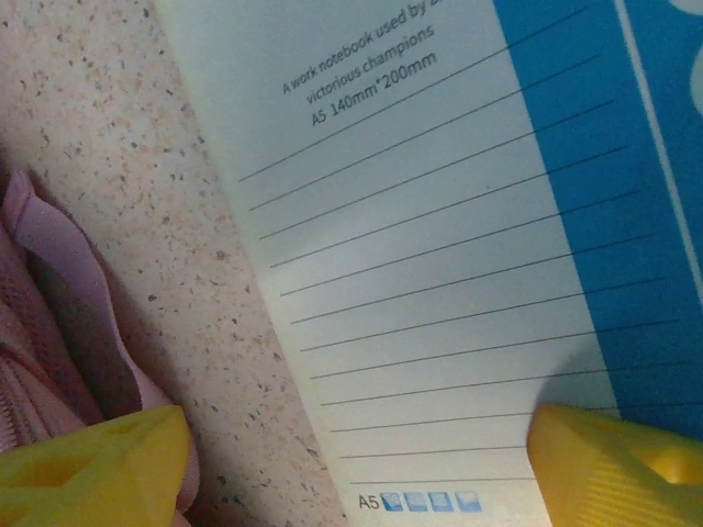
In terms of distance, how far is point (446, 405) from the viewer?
0.335 ft

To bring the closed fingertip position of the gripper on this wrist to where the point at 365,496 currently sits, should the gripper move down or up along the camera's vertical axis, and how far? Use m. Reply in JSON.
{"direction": "down", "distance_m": 0.031}

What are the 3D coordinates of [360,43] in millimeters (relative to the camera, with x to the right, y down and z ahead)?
(2, -48, 91)

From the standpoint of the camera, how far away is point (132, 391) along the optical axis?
0.165 m

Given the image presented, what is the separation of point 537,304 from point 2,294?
17.5 centimetres

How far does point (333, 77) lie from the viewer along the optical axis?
0.096 m

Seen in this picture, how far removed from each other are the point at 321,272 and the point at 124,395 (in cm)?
11.2

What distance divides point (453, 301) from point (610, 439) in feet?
0.126

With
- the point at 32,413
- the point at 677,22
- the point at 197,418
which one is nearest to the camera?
the point at 677,22

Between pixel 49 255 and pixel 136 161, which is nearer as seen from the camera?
pixel 136 161

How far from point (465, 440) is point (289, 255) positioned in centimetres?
6.3

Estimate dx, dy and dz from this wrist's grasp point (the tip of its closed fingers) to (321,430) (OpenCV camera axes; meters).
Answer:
(-0.011, 0.012, 0.031)

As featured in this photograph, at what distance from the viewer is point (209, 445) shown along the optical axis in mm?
151

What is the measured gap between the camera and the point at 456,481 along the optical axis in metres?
0.106

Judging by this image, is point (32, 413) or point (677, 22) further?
point (32, 413)

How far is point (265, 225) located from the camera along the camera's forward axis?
11.5 cm

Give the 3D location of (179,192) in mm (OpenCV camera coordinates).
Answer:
(-52, -22, 127)

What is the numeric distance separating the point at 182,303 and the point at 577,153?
11.9cm

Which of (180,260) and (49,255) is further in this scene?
(49,255)

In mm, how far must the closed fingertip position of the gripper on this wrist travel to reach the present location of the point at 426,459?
27

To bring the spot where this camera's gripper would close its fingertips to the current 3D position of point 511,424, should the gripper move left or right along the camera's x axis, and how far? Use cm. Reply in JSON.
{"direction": "right", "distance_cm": 3.4}

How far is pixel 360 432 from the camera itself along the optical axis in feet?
0.382

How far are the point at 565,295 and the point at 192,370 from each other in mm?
117

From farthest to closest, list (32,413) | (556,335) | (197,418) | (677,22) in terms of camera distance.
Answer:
(197,418) → (32,413) → (556,335) → (677,22)

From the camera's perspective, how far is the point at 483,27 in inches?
3.11

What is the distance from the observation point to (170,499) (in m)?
0.085

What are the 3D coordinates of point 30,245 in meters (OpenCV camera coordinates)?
(-0.123, -0.009, 0.162)
